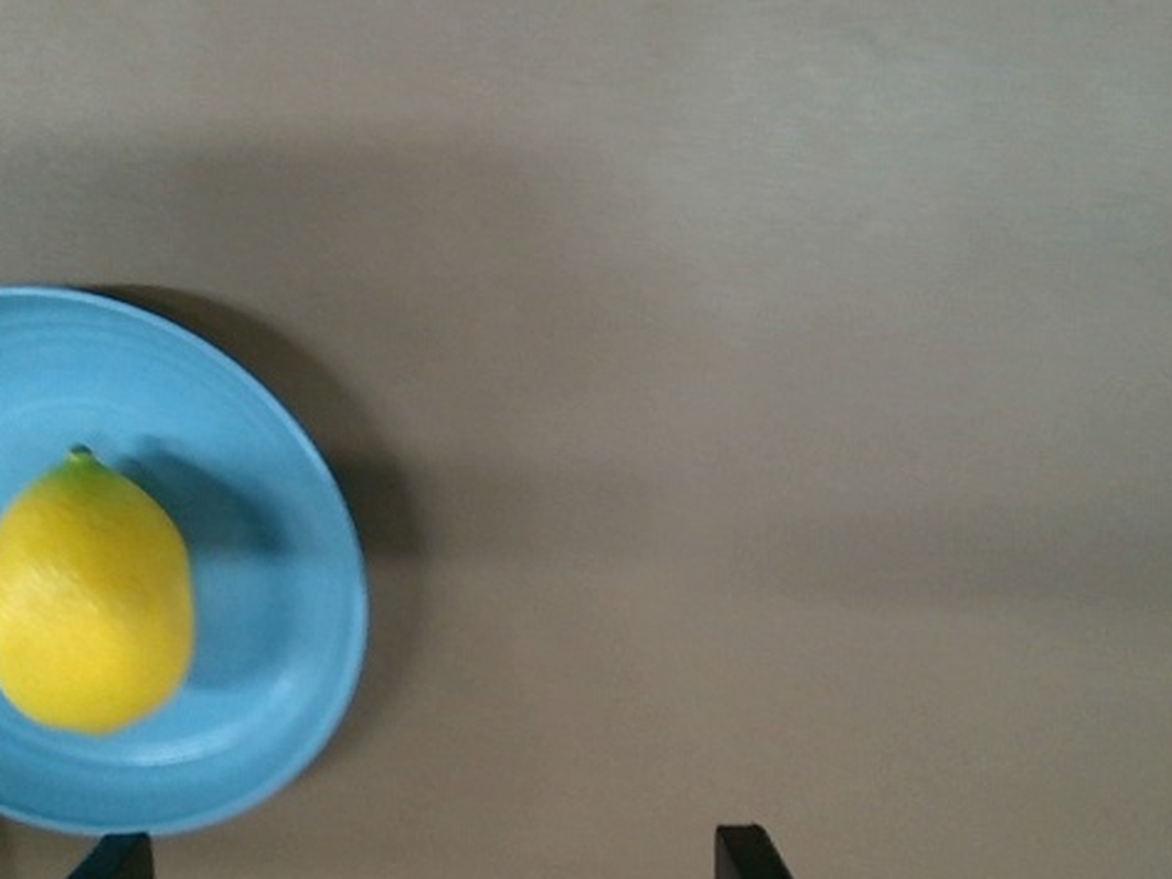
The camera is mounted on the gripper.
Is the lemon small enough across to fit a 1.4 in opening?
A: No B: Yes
A

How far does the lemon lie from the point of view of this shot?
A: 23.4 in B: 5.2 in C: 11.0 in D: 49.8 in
C

